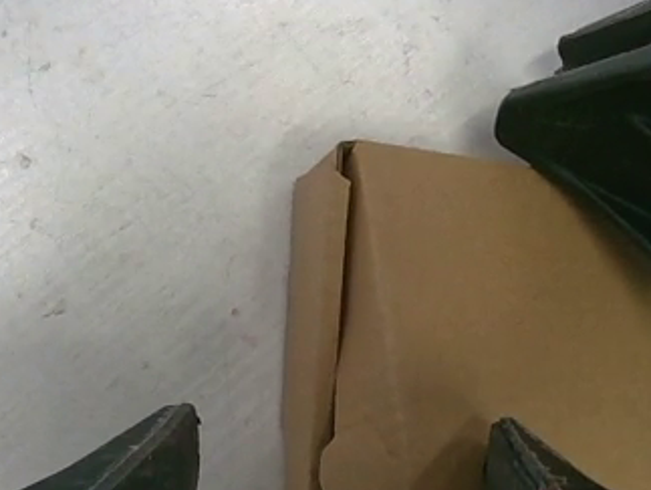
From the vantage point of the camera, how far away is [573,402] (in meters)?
0.159

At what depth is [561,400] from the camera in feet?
0.518

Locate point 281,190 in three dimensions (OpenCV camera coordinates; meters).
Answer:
(-0.010, -0.012, 0.190)

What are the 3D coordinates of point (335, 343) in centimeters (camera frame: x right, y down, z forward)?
(0.2, 2.1, 16.4)

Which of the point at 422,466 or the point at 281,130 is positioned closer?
the point at 422,466

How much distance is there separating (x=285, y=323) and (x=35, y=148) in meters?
0.066

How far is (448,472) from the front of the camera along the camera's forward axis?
143 mm

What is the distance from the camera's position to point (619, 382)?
0.165m

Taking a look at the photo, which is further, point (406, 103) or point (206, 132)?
point (406, 103)

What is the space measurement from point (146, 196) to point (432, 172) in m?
0.063

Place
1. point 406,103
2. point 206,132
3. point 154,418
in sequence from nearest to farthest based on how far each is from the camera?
1. point 154,418
2. point 206,132
3. point 406,103

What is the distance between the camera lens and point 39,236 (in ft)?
0.550

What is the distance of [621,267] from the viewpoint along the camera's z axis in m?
0.179

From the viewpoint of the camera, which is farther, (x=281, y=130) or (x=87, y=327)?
(x=281, y=130)

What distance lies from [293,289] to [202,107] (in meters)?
0.045

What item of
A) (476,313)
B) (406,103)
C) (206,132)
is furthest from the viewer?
(406,103)

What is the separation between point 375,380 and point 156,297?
5.5cm

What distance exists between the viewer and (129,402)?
0.172m

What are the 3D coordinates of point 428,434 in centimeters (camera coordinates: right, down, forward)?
(1.9, 3.5, 14.5)

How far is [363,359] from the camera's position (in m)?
0.156

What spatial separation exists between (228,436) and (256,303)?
3.1 cm

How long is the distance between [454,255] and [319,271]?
2.8 centimetres

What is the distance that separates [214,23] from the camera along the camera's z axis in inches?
7.32
